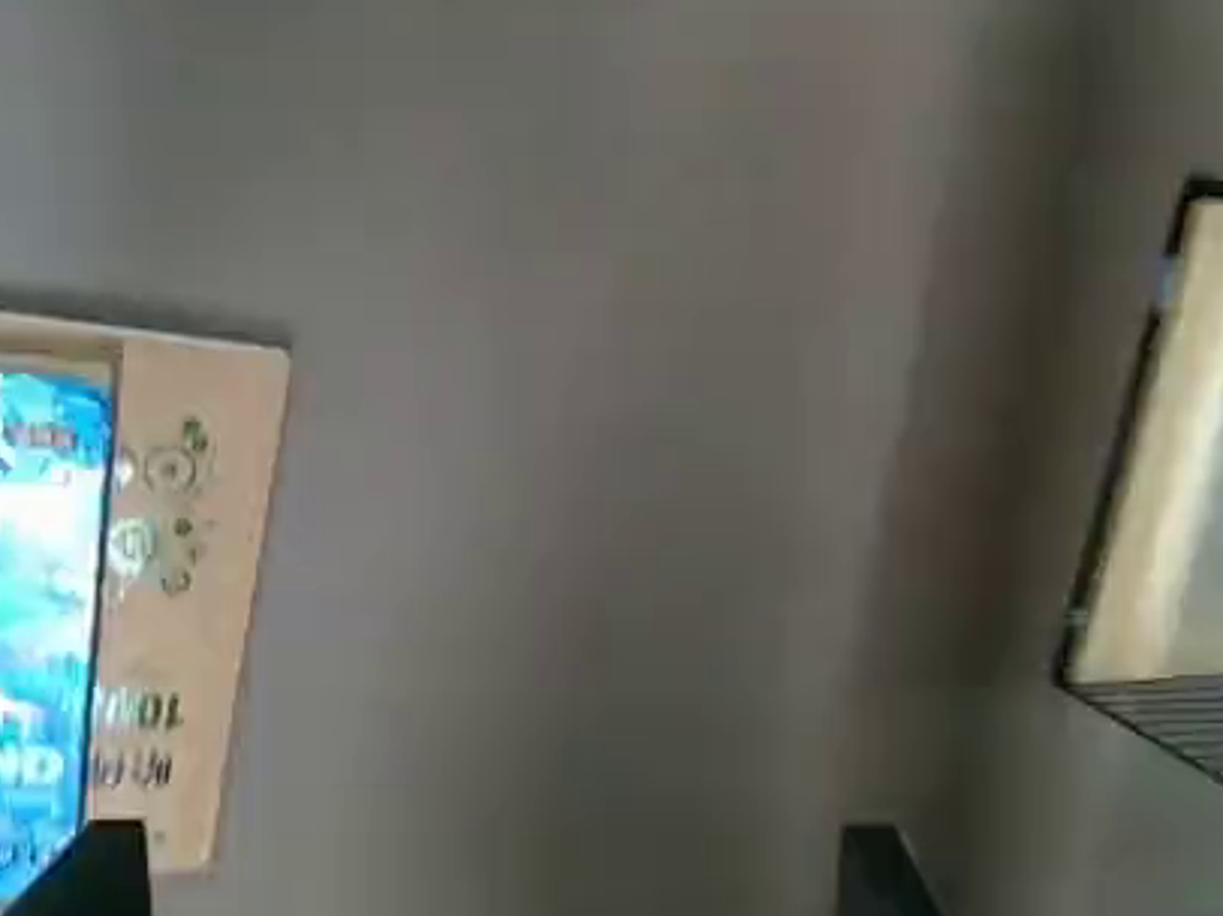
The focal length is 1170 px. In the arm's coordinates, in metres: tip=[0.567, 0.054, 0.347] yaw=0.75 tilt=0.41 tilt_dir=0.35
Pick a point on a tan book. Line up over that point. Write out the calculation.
Tan book: pixel (182, 598)
Going straight down, the gripper lands at: (232, 373)
Error right in the picture ≈ -0.028 m
Error up in the picture ≈ -0.092 m
Picture right, in the arm's axes = (cos(yaw), sin(yaw)) = (cos(0.75), sin(0.75)) = (0.732, 0.682)
Picture up, in the arm's axes = (-sin(yaw), cos(yaw)) = (-0.682, 0.732)
Move = error right * picture right + error up * picture up = -0.028 * (0.732, 0.682) + (-0.092) * (-0.682, 0.732) = (0.042, -0.086) m
New position = tip + move = (0.567, 0.054) + (0.042, -0.086) = (0.609, -0.032) m
Length of the move = sqrt(0.042^2 + (-0.086)^2) = 0.096 m
Lined up to begin with (within 0.02 m)? 0.096 >= 0.02, so no
